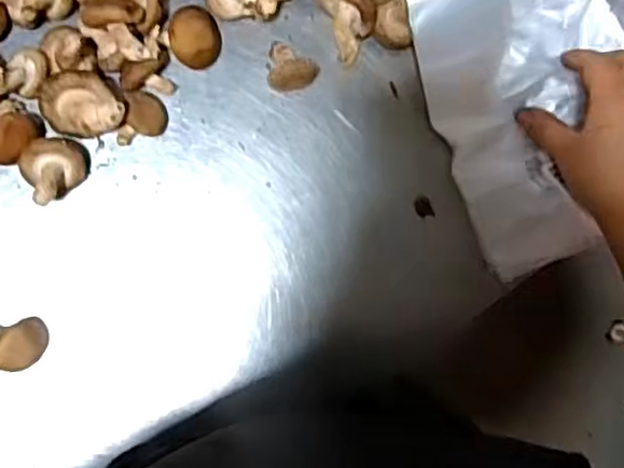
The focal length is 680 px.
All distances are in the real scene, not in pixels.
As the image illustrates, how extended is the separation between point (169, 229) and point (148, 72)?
116 millimetres

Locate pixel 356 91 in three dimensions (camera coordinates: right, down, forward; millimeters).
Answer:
(31, -109, 527)

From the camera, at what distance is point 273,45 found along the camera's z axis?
0.51m

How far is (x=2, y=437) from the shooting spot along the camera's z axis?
1.564 ft

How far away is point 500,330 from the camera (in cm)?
108.3

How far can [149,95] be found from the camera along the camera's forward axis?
492 millimetres

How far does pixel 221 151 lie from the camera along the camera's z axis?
0.51m

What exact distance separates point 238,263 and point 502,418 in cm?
69.8

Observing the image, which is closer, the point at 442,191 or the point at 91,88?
the point at 91,88

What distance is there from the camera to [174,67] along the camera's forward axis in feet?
1.65

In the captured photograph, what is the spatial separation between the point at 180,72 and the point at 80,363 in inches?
9.10

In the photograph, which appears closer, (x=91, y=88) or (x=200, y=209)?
(x=91, y=88)

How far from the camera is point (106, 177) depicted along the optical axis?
49.5cm

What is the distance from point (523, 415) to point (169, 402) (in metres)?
0.71

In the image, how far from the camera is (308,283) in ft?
1.68

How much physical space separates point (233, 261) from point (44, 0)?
0.776ft

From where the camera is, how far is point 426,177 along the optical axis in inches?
20.89

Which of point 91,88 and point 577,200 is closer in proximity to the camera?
point 91,88

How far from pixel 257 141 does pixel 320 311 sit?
0.14m

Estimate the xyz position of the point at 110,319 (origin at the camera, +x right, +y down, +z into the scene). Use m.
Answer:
(-0.152, 0.065, 0.499)

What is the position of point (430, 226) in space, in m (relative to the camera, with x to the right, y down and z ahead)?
(0.085, -0.006, 0.529)
